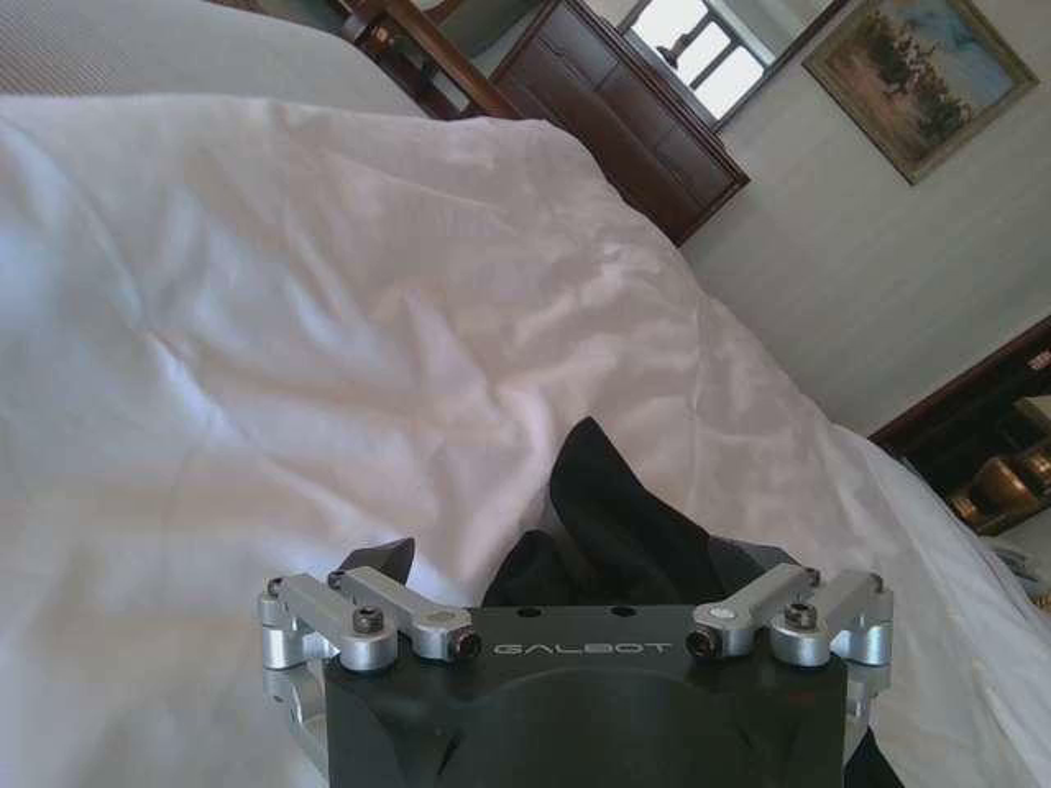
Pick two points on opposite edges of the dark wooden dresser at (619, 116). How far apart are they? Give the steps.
Actual size: about 109.0 cm
Edges: (525, 33), (720, 206)
Size in pixels = sqrt((720 - 525)^2 + (206 - 33)^2) = 261 px
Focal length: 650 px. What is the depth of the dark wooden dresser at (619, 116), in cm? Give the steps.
Depth = focal length * actual size / size in pixels = 650 * 109.0 / 261 = 271.5 cm
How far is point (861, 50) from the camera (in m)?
2.810
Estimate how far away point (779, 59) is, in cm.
286.7
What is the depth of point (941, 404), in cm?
317.7
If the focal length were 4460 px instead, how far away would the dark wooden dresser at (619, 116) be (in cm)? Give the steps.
Depth = focal length * actual size / size in pixels = 4460 * 109.0 / 261 = 1862.6 cm
